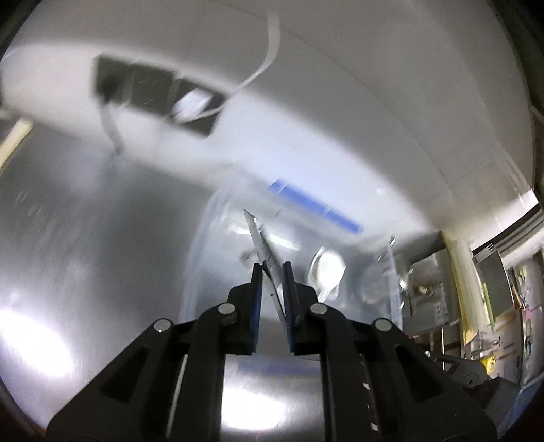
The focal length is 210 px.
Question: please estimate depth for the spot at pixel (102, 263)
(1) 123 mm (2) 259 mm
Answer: 2

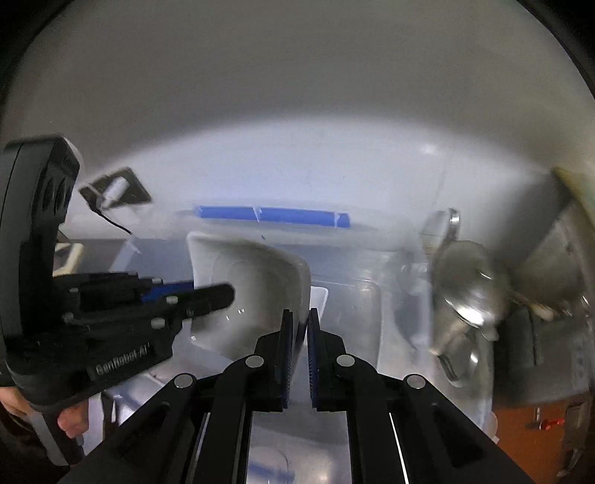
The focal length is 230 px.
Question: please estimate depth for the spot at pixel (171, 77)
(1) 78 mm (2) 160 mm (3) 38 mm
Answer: 2

